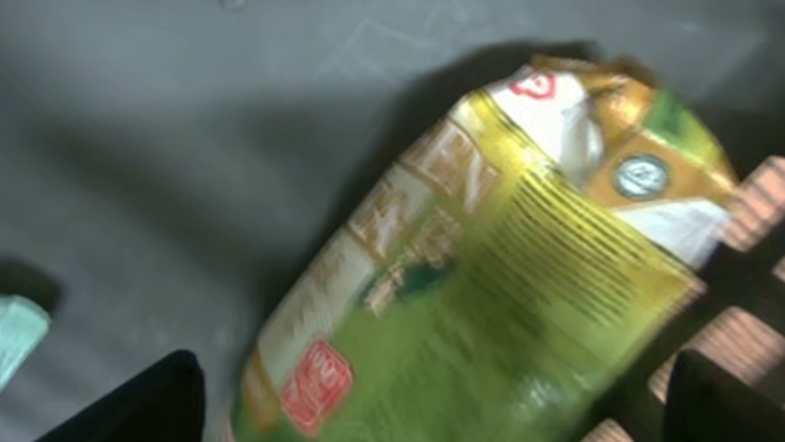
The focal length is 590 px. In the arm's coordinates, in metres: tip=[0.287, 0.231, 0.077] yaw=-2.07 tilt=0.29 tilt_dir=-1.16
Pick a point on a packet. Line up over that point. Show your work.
Packet: at (476, 307)
Where the gripper would land: (400, 325)
Gap right in the picture ≈ 0.016 m
Gap up in the picture ≈ 0.003 m
Picture right, in the arm's axes = (cos(yaw), sin(yaw)) = (cos(-2.07), sin(-2.07)) = (-0.479, -0.878)
Picture up, in the arm's axes = (-sin(yaw), cos(yaw)) = (0.878, -0.479)
Move = gap right × picture right + gap up × picture up = 0.016 × (-0.479, -0.878) + 0.003 × (0.878, -0.479) = (-0.005, -0.015) m
Goal = tip + move = (0.287, 0.231) + (-0.005, -0.015) = (0.282, 0.216) m
Distance to move = √((-0.005)² + (-0.015)²) = 0.016 m
Already lined up (within 0.02 m)? 0.016 < 0.02, so yes
